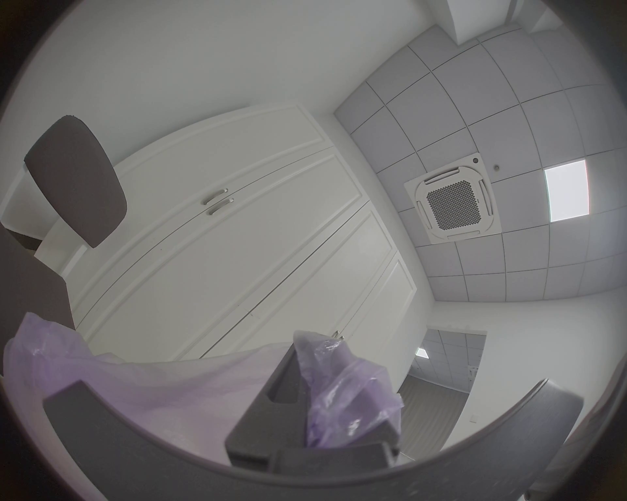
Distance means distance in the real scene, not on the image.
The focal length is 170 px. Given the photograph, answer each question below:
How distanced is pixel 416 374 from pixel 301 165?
8072 mm

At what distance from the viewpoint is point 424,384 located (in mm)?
4694

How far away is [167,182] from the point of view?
0.476 m

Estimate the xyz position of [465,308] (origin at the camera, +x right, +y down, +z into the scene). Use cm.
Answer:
(235.1, 88.1, 197.9)

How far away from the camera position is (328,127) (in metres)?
1.705

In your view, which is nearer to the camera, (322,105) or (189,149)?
(189,149)

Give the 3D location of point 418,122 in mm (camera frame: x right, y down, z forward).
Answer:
(1037, -1268, 1239)

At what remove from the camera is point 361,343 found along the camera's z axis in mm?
843

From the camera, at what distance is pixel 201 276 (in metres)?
0.521

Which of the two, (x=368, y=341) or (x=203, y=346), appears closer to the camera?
(x=203, y=346)

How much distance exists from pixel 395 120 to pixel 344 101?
67.8 centimetres

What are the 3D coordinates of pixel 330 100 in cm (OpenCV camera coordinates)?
(18.3, -162.6, 144.3)

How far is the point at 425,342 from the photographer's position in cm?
349.9

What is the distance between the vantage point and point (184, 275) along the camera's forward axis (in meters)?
0.489

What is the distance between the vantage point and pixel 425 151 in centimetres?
139.3

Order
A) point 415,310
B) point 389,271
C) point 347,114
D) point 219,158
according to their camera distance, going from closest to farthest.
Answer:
point 219,158, point 389,271, point 347,114, point 415,310

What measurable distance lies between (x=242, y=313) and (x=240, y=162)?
1.984 ft

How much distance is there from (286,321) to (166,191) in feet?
2.251

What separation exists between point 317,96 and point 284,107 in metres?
0.804

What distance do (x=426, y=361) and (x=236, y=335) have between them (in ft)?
19.703

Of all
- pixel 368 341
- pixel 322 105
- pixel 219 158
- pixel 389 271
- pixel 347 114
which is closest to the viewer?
pixel 219 158

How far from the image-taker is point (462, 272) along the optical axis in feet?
6.125

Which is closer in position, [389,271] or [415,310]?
[389,271]
